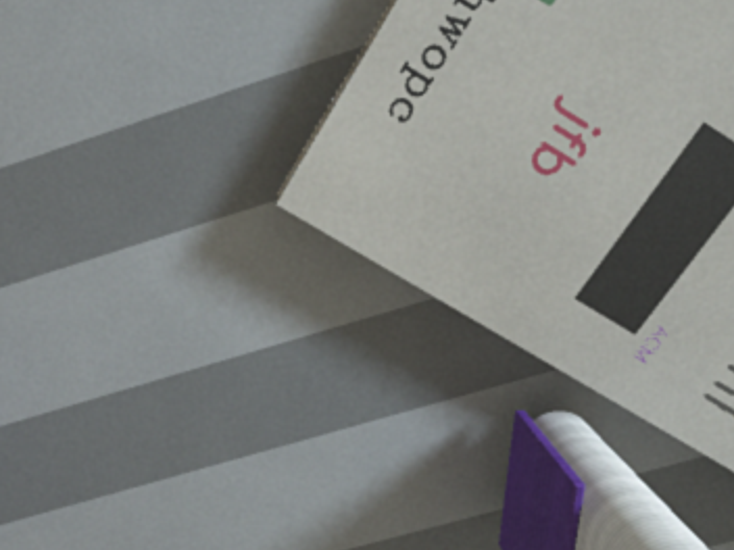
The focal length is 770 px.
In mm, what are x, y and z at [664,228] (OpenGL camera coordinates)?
(37, 6, -103)

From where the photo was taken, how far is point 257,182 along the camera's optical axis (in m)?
0.105

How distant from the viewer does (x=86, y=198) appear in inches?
4.03

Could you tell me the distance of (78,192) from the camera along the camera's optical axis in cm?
10.2

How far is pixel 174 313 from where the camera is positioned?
0.353 feet

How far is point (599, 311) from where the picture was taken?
4.14 inches

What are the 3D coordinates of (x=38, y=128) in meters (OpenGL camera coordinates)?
(-0.044, 0.020, -0.099)

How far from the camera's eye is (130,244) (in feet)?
0.343

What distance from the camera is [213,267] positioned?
10.7 cm

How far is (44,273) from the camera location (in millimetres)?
104

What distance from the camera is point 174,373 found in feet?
0.360
